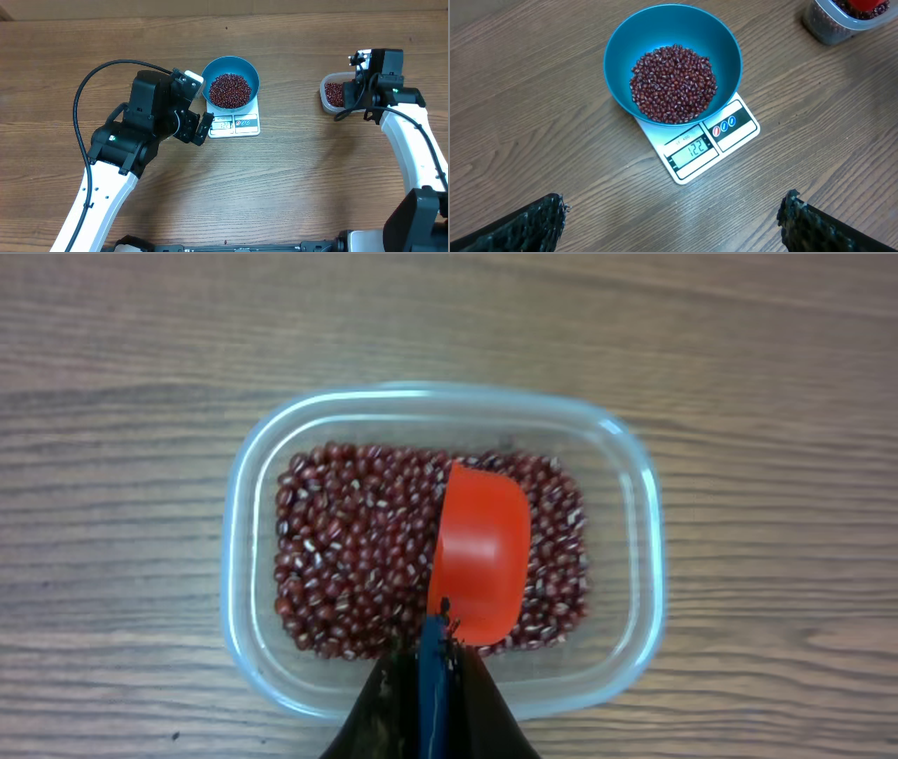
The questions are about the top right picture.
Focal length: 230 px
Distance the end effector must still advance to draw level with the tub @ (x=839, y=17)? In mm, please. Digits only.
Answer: 306
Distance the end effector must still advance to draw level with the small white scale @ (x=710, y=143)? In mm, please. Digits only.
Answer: 218
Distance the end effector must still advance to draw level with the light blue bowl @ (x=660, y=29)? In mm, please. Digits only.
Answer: 285
